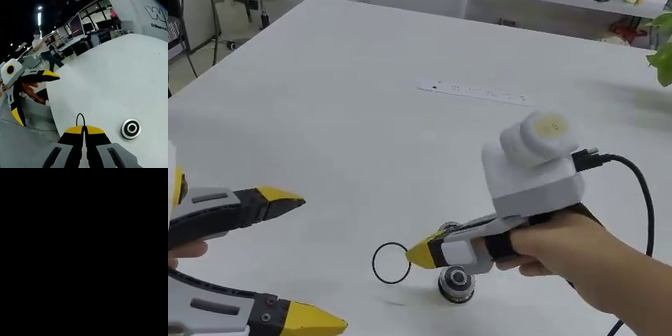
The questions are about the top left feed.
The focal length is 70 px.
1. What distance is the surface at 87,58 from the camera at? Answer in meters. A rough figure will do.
0.43
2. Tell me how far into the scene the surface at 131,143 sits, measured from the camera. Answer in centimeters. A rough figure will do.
8
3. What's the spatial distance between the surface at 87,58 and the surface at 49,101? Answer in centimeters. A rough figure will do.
32
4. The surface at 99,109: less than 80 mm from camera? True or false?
False.
